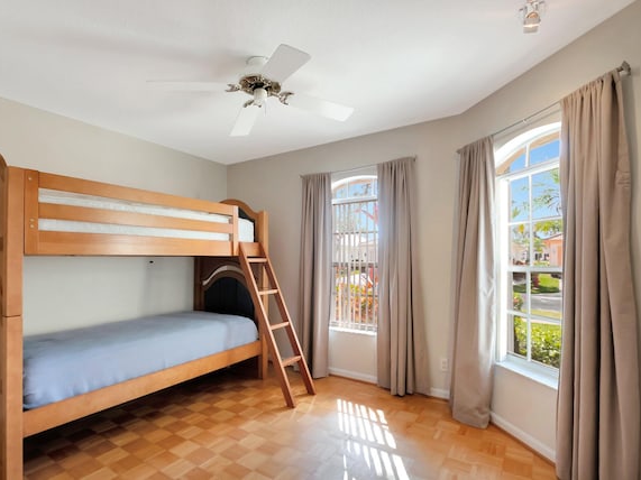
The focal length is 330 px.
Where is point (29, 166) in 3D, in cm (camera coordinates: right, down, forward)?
(-237, -60, 269)

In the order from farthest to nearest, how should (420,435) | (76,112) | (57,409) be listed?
(76,112)
(420,435)
(57,409)

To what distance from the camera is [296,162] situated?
3.93 meters

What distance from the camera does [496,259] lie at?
2541 mm

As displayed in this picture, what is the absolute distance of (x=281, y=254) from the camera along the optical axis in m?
4.00

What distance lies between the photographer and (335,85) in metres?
2.41

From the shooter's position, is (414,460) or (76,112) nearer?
(414,460)

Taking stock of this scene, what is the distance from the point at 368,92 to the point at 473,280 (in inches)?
64.4

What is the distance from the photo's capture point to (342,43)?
1909mm

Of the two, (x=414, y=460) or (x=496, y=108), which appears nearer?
(x=414, y=460)

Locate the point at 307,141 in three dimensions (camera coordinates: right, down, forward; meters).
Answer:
(-0.15, -1.07, 3.64)

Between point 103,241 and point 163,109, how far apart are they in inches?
50.0

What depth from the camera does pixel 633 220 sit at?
62.6 inches

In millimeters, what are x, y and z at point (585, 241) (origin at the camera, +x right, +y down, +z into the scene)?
(1339, 8, 1699)

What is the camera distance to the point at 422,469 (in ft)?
6.54

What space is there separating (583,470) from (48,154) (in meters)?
4.23

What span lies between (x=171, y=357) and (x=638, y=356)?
2803mm

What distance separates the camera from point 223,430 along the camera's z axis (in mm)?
2453

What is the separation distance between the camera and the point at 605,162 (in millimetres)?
1637

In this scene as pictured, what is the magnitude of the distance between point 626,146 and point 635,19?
0.61 m

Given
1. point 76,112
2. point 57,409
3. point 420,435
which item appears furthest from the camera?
point 76,112

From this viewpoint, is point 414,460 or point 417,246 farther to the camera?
point 417,246

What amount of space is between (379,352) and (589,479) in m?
1.72
